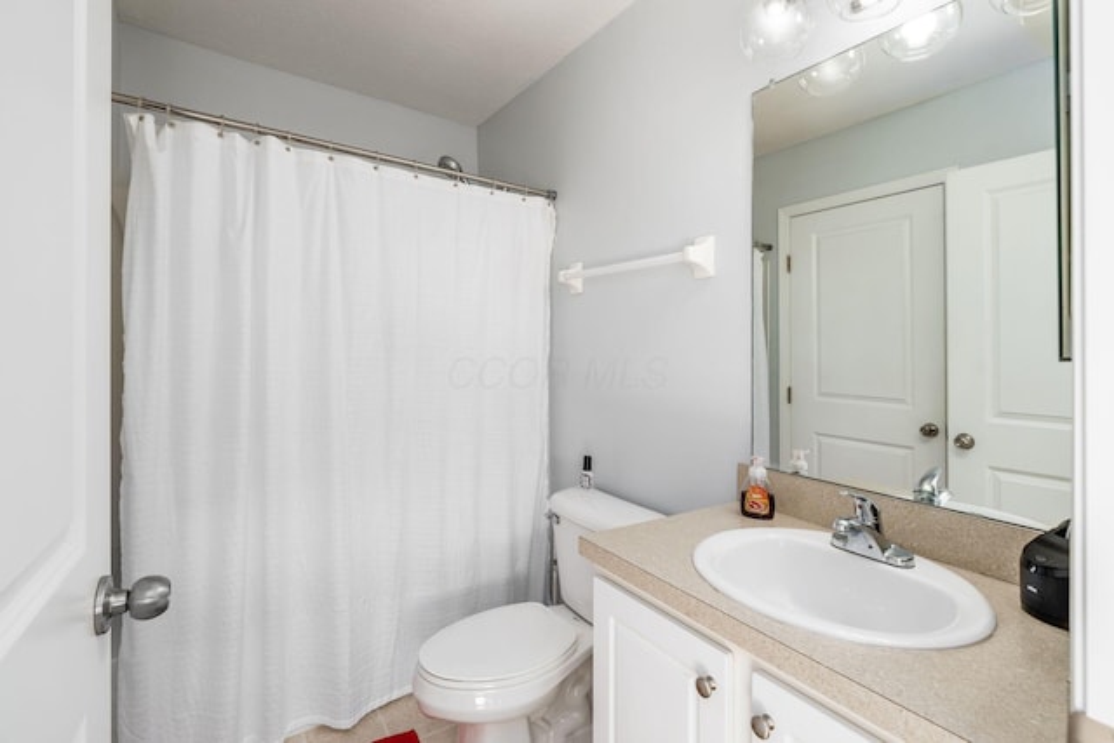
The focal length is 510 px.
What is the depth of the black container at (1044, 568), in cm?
74.2
